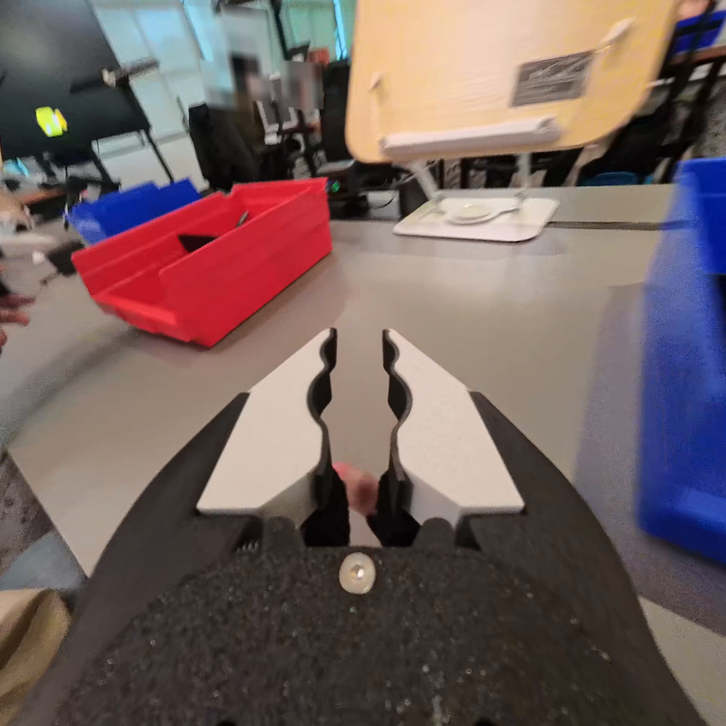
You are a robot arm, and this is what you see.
In the depth comparison of point x=533, y=335 and point x=17, y=481, the closer one is point x=533, y=335.
In the depth comparison of point x=8, y=153 and point x=507, y=318, the closer one is point x=507, y=318.
In the depth comparison of point x=697, y=606 and point x=74, y=65, the closer one is point x=697, y=606.
A straight line from point x=74, y=65 to point x=697, y=606 would be 176.7 inches long.
Point x=1, y=127 appears at a camera distance of 95.1 inches.
Measured point to point, point x=507, y=318 and point x=8, y=153 are 160.5 inches apart.
The Euclidean distance from point x=533, y=335 to point x=17, y=481 measures 34.1 inches.
